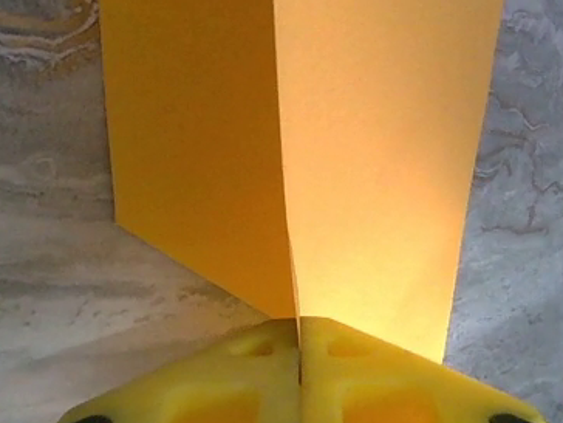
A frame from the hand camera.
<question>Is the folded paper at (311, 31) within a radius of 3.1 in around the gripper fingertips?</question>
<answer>yes</answer>
